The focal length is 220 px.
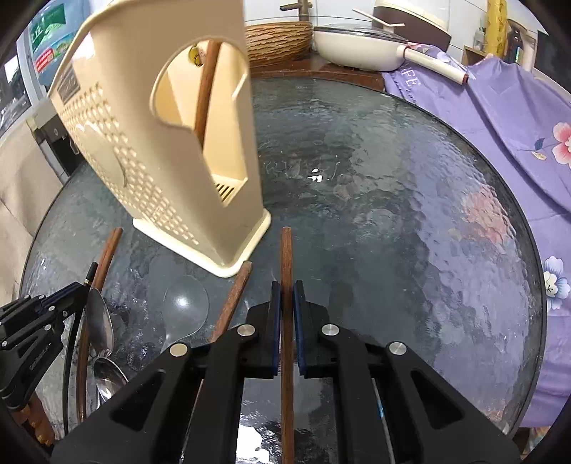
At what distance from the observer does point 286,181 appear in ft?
0.657

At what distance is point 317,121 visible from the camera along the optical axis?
0.272 meters

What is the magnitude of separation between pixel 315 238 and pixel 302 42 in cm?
67.3

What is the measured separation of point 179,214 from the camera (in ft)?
0.319

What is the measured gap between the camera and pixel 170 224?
0.118 meters

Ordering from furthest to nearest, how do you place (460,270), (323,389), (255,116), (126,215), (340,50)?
(340,50)
(255,116)
(126,215)
(460,270)
(323,389)

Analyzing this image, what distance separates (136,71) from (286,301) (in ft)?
0.381

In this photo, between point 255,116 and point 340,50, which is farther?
point 340,50

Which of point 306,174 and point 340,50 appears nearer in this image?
point 306,174

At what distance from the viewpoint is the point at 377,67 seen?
43.3 centimetres

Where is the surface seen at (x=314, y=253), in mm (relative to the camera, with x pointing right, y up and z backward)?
(21, -16, -154)

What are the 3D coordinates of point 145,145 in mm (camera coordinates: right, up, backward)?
(-47, 29, -59)

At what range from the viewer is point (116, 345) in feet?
0.374

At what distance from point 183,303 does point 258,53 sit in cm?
65.0

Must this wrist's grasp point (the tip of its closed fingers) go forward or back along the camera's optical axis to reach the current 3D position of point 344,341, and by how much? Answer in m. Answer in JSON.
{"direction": "back", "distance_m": 0.063}

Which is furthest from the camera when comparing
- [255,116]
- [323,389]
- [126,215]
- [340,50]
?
[340,50]

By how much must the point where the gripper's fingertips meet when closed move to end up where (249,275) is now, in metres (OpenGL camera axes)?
(-0.025, 0.005, -0.018)

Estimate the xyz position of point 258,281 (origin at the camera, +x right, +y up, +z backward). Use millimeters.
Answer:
(-18, -34, -144)

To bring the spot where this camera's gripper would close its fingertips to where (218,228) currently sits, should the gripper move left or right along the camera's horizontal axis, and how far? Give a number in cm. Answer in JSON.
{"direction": "left", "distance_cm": 3.7}

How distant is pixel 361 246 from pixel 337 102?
0.915 feet

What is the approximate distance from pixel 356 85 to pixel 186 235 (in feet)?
1.512

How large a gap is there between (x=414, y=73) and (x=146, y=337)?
2.366 ft

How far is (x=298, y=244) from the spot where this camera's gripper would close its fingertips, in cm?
4.1

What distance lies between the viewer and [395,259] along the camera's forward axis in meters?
0.145

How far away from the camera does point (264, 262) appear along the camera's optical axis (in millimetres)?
152

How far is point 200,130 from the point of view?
0.280 ft

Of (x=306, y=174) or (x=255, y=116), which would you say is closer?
(x=306, y=174)
